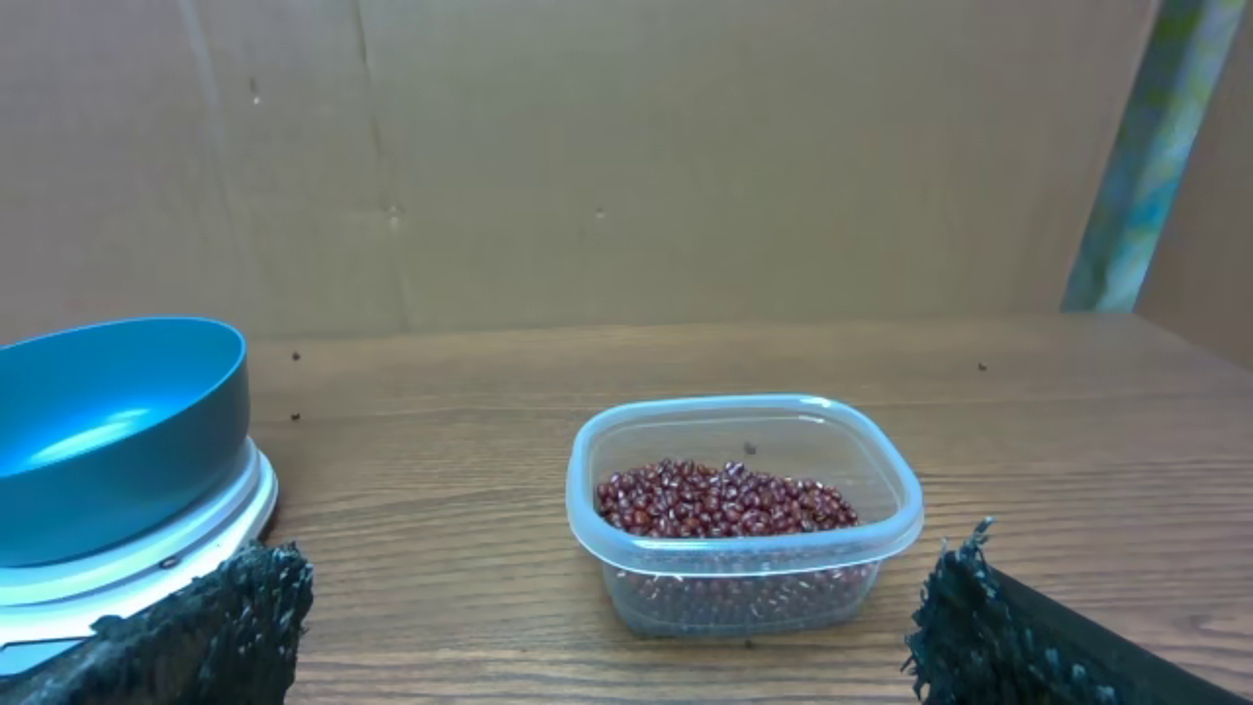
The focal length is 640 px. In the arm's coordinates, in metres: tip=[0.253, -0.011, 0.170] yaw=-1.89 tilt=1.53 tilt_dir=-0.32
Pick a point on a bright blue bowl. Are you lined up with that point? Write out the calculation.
Bright blue bowl: pixel (124, 392)
Spot straight below the gripper: below the picture
Gap right in the picture ~ -0.314 m
Gap up in the picture ~ 0.269 m
Picture right, in the arm's axes = (cos(yaw), sin(yaw)) = (cos(-1.89), sin(-1.89)) = (-0.314, -0.949)
Picture up, in the arm's axes = (-sin(yaw), cos(yaw)) = (0.949, -0.314)
Move = gap right * picture right + gap up * picture up = -0.314 * (-0.314, -0.949) + 0.269 * (0.949, -0.314) = (0.354, 0.214) m
New position = tip + move = (0.253, -0.011) + (0.354, 0.214) = (0.607, 0.203) m
Distance to move = sqrt(0.354**2 + 0.214**2) = 0.414 m
Lined up (within 0.02 m)? 0.414 >= 0.02, so no
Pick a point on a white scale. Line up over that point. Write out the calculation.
White scale: pixel (59, 596)
Spot straight below the gripper: below the picture
Gap right in the picture ~ -0.259 m
Gap up in the picture ~ 0.137 m
Picture right, in the arm's axes = (cos(yaw), sin(yaw)) = (cos(-1.89), sin(-1.89)) = (-0.314, -0.949)
Picture up, in the arm's axes = (-sin(yaw), cos(yaw)) = (0.949, -0.314)
Move = gap right * picture right + gap up * picture up = -0.259 * (-0.314, -0.949) + 0.137 * (0.949, -0.314) = (0.211, 0.203) m
New position = tip + move = (0.253, -0.011) + (0.211, 0.203) = (0.464, 0.192) m
Distance to move = sqrt(0.211**2 + 0.203**2) = 0.293 m
Lined up to begin with (within 0.02 m)? 0.293 >= 0.02, so no
